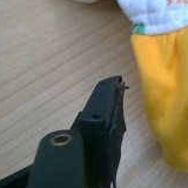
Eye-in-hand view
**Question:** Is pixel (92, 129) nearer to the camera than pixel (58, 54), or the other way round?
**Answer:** pixel (92, 129)

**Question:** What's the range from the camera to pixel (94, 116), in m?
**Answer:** 0.077

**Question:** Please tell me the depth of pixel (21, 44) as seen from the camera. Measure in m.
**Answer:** 0.206

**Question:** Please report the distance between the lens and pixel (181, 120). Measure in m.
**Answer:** 0.125

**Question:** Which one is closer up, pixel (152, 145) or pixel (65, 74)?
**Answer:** pixel (152, 145)

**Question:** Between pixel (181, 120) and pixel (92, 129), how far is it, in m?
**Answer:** 0.066

